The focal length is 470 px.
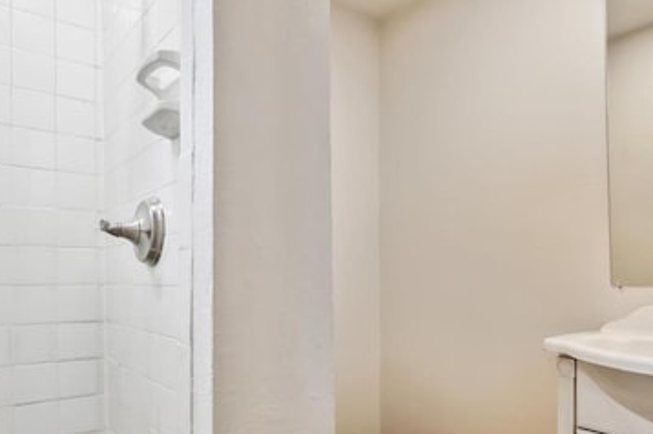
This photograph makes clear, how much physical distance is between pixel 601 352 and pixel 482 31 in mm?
1265

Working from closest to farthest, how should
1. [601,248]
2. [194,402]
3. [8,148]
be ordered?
[194,402], [8,148], [601,248]

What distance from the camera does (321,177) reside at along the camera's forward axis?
683mm

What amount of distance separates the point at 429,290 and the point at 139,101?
1274 millimetres

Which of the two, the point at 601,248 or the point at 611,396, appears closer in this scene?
the point at 611,396

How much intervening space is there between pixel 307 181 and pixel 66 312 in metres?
0.93

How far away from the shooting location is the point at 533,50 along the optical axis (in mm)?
1663

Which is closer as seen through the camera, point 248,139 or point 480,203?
point 248,139

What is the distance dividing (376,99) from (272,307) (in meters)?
1.72

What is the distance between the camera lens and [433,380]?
1811mm

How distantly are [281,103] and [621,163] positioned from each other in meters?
1.19

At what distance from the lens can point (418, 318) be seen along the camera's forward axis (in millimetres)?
1895

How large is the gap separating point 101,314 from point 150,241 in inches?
19.1

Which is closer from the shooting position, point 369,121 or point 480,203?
point 480,203

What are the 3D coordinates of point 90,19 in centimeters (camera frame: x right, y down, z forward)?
(-66, -54, 134)

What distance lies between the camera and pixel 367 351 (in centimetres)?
200

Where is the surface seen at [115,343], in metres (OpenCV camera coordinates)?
(-0.56, 0.34, 1.18)

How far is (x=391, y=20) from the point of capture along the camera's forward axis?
217 cm

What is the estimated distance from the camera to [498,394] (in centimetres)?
160

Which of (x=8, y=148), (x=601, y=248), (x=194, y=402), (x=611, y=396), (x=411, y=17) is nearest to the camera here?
(x=194, y=402)

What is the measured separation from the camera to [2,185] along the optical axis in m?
1.19

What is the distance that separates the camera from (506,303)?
1.63 meters

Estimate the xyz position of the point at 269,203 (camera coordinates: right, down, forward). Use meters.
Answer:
(-0.08, -0.01, 0.63)
